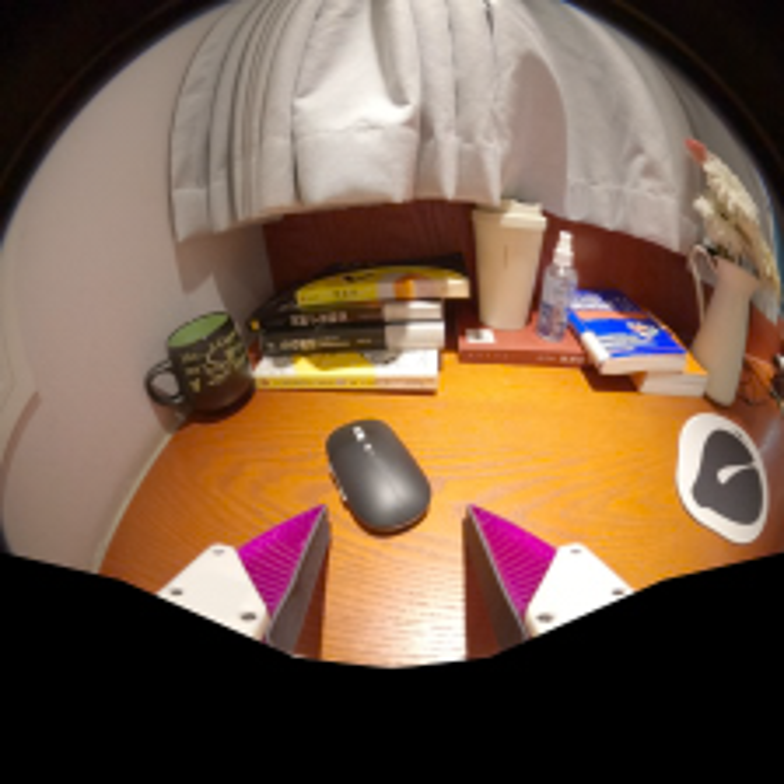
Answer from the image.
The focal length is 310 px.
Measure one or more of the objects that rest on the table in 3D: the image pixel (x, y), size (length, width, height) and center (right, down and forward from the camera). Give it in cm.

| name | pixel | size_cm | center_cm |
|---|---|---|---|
| black computer mouse | [376, 474] | [9.3, 5.6, 3.2] | [-1.3, 6.2, 22.0] |

